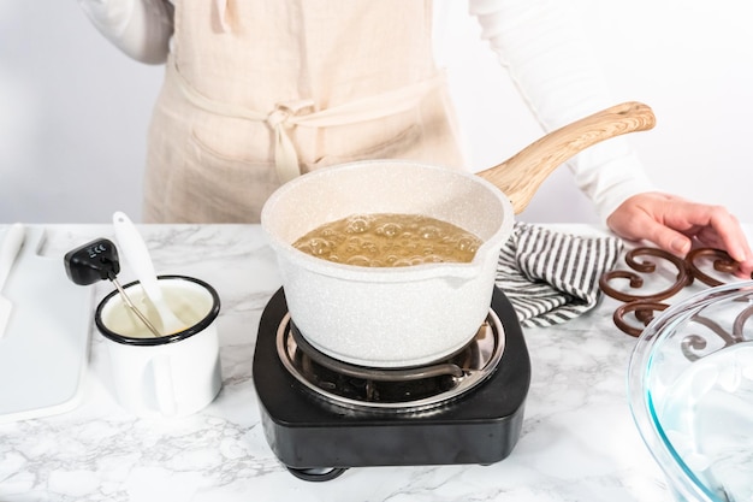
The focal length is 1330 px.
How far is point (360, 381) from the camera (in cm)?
99.0
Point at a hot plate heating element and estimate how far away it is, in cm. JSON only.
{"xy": [390, 400], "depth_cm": 97.4}
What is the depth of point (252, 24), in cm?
132.3
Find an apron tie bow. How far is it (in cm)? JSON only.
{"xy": [283, 140], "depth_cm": 135.1}
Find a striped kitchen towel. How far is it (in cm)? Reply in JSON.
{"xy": [553, 272], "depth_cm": 117.7}
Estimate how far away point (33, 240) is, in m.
1.26
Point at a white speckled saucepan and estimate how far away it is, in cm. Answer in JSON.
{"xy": [413, 291], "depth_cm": 93.5}
